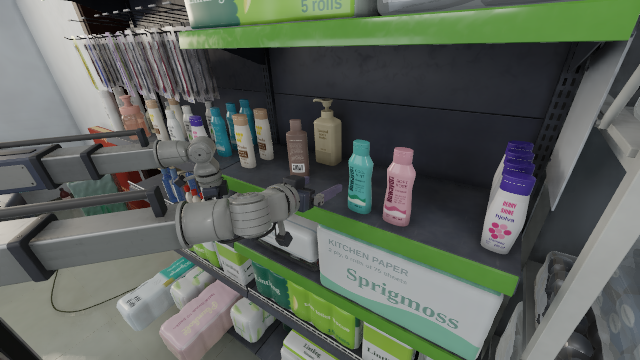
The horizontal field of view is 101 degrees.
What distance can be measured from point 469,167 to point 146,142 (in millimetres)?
873

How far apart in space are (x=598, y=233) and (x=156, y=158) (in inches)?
33.40

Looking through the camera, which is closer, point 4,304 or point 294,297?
point 294,297

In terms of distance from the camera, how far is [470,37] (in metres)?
0.373

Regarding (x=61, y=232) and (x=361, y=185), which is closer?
(x=61, y=232)

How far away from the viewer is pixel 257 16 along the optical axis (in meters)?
0.579

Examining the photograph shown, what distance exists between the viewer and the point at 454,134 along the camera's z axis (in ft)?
2.468

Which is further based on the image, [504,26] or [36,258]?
[36,258]

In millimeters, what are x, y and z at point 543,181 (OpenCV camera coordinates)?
(654, 4, 783)

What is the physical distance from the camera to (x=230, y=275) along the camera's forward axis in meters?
1.304

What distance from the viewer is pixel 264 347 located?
56.75 inches

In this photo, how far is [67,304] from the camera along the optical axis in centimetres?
189.5

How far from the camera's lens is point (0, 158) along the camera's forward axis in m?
0.605

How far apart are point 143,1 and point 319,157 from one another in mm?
1171

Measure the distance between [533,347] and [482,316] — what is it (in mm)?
95

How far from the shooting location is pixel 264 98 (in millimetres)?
1097

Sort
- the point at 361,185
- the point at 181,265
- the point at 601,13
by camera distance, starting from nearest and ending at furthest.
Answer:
the point at 601,13, the point at 361,185, the point at 181,265

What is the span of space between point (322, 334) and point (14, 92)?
3671mm

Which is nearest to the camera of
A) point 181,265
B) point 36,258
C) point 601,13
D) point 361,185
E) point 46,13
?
point 601,13

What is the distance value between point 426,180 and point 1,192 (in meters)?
1.090

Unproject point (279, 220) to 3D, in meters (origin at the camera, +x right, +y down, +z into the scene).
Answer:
(-0.072, 0.072, 0.472)

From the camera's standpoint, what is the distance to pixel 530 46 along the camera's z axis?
23.17 inches

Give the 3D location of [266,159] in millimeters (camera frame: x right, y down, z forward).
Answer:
(-201, -77, 1006)
